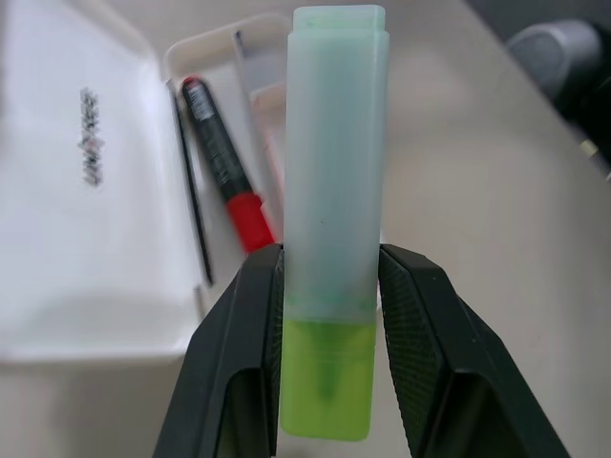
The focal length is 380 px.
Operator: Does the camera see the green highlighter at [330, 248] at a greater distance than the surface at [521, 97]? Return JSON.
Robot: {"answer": false}
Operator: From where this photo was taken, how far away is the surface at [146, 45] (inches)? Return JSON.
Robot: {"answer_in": 9.3}
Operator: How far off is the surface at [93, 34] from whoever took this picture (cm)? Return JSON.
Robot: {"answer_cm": 19.9}
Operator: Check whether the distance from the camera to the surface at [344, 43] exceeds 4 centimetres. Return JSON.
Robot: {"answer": true}
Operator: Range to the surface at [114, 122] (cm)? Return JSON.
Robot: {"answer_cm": 18.2}
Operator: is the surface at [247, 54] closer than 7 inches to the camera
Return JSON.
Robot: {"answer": false}
